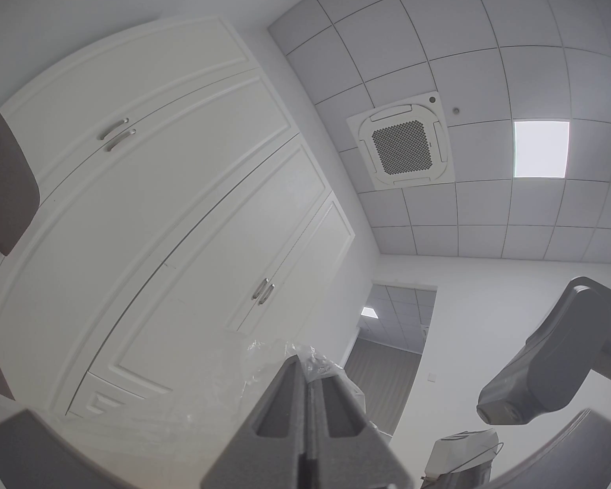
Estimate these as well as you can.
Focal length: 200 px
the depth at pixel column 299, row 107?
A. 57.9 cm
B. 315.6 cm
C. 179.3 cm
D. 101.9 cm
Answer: C.
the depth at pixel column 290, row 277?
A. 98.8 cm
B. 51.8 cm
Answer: A.
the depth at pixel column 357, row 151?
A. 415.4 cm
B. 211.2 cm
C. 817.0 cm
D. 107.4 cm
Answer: B.
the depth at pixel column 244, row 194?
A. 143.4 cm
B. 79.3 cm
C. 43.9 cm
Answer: B.
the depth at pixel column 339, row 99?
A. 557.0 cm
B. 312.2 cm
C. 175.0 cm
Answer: C.
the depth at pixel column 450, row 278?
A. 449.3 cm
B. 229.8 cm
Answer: B.
